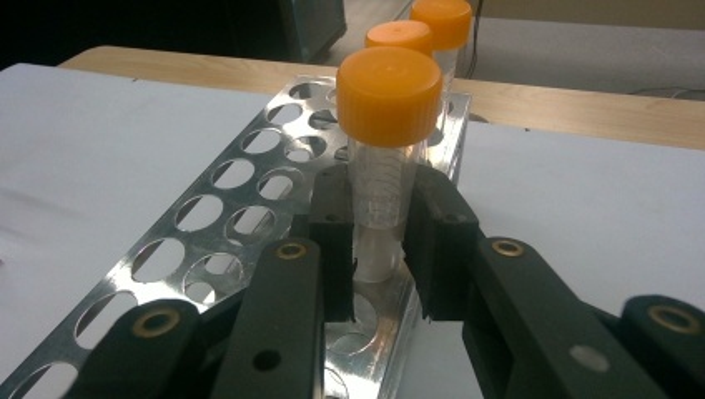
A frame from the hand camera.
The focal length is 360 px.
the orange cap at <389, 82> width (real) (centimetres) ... 2
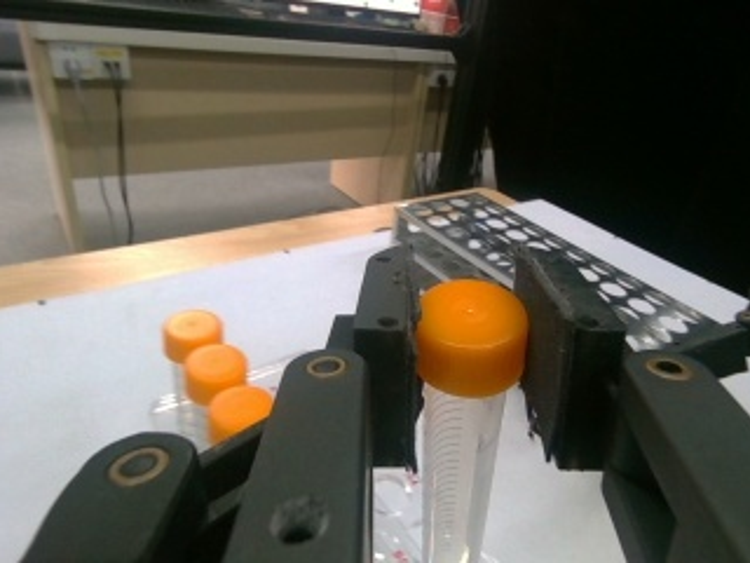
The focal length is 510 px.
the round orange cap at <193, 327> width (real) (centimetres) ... 2
